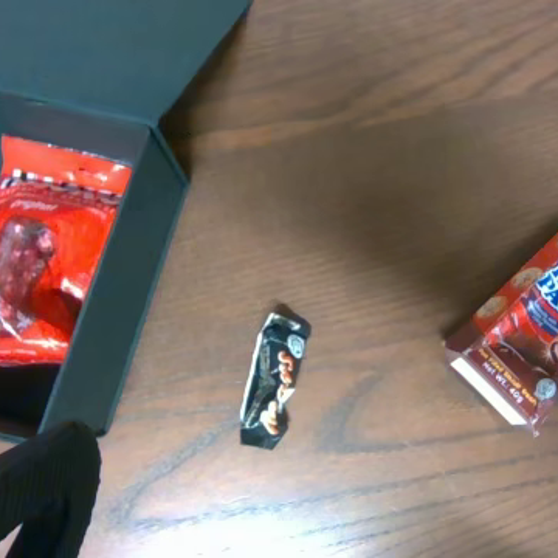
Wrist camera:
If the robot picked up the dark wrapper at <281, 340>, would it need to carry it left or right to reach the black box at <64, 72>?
left
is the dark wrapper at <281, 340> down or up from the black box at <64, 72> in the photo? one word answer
down
